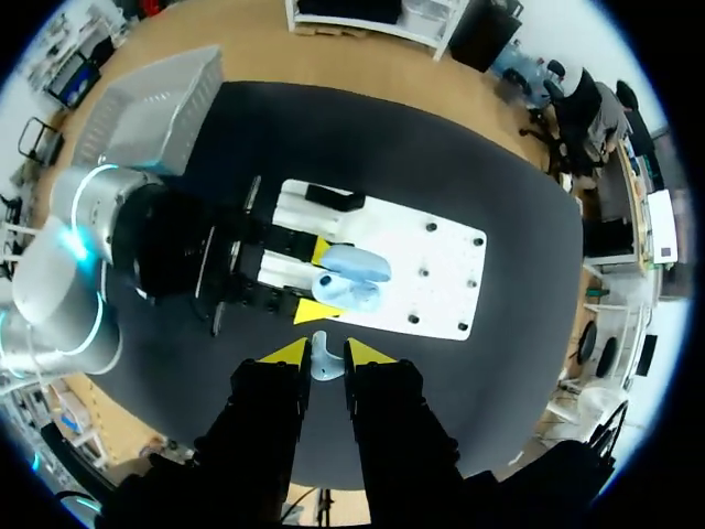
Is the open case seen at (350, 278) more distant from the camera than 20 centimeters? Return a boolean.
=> false
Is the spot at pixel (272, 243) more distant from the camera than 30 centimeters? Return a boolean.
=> false
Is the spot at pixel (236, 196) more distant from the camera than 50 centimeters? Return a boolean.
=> false
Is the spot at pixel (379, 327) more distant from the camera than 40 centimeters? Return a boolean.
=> false
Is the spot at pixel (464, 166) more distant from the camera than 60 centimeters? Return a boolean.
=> false
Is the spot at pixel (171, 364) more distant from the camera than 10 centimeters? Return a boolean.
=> true
